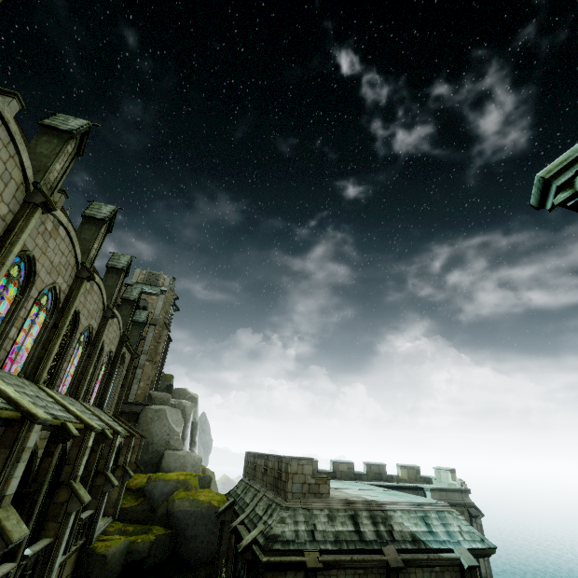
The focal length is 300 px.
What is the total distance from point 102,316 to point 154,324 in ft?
50.6

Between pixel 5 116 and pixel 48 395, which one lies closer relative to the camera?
pixel 5 116

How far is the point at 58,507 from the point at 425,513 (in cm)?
1722

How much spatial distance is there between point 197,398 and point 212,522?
72.0 feet

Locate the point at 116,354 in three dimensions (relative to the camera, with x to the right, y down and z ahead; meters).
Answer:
(-15.20, 5.83, 26.25)

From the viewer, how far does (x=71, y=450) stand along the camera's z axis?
13142 millimetres

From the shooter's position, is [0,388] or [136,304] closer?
[0,388]

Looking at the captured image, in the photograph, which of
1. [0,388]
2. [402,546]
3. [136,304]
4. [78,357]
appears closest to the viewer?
[0,388]

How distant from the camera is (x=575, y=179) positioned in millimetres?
3711

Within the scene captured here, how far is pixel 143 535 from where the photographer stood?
66.9 ft

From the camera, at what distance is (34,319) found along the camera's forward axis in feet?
45.8

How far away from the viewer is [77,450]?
43.3 ft

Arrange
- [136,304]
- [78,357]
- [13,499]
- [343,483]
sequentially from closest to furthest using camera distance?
[13,499], [78,357], [343,483], [136,304]

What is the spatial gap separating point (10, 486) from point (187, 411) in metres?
31.3

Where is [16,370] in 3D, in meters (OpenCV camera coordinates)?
(-12.60, 3.78, 13.71)

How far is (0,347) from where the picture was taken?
11692mm

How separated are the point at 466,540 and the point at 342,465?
50.3 feet

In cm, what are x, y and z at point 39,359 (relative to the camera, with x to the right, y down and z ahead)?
(-1210, 343, 1441)

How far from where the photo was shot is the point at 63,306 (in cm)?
1578

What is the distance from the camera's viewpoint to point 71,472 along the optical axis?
12.8 metres

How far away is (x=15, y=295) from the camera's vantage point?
12362 mm

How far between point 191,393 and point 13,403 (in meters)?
36.7

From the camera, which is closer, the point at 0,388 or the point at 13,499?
the point at 0,388
